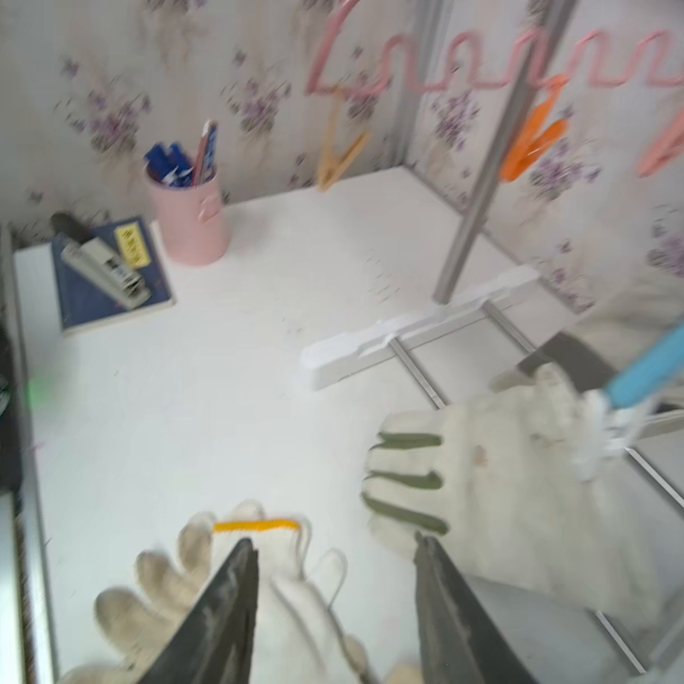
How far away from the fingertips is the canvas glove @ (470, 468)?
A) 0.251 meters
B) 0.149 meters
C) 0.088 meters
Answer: A
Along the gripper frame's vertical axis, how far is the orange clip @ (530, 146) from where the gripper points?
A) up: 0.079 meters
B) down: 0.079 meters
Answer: A
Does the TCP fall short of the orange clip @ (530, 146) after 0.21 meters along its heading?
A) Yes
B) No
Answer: A
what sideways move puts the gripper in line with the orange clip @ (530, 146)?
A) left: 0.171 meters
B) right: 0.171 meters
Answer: B
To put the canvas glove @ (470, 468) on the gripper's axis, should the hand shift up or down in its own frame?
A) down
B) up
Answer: A
